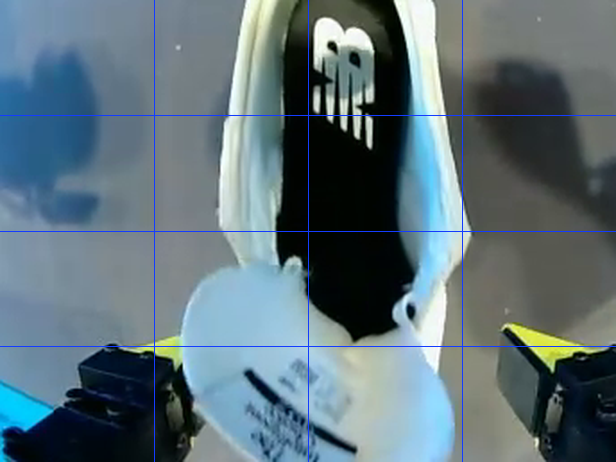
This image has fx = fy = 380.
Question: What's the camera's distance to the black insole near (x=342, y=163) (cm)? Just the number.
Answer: 17.4

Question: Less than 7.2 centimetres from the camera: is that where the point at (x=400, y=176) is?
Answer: no

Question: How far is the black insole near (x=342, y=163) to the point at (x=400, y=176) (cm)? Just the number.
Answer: 2.7

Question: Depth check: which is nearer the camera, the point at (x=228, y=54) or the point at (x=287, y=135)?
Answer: point at (x=287, y=135)

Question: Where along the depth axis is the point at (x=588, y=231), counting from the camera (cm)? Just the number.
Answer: 19.7

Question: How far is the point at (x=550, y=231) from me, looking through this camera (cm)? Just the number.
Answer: 20.1

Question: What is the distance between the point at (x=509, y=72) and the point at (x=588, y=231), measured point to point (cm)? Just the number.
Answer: 11.7

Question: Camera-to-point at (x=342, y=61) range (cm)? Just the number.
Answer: 15.9

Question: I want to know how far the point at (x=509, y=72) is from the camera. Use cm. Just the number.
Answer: 18.2

